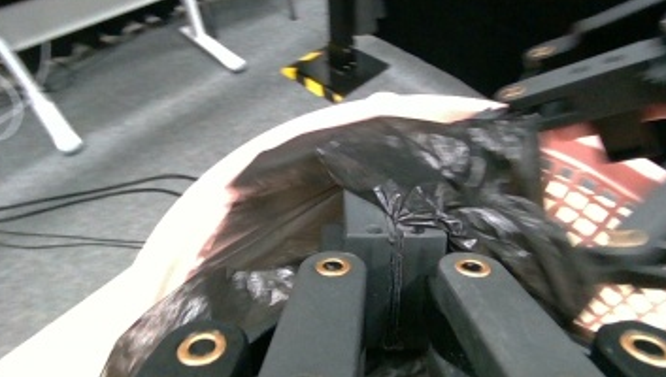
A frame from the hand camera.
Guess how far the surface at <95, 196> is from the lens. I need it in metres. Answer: Close to 1.41 m.
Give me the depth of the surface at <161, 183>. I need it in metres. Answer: It's about 1.44 m away.
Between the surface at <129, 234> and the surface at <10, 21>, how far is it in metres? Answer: They're about 0.98 m apart.
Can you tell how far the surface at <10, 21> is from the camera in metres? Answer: 1.54 m from the camera.
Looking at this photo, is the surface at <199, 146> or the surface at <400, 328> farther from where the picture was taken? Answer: The surface at <199, 146> lies farther out.
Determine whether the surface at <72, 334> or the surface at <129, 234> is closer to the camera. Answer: Pretty sure it's the surface at <72, 334>.
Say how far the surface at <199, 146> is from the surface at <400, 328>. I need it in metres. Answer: Close to 1.57 m.
